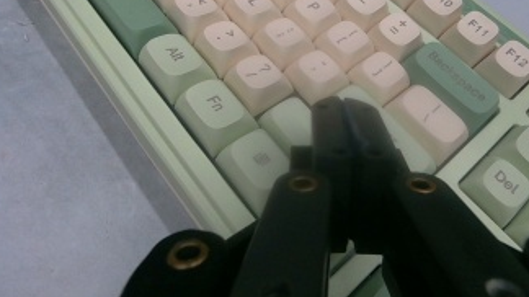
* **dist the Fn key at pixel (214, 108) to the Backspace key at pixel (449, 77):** 0.08 m
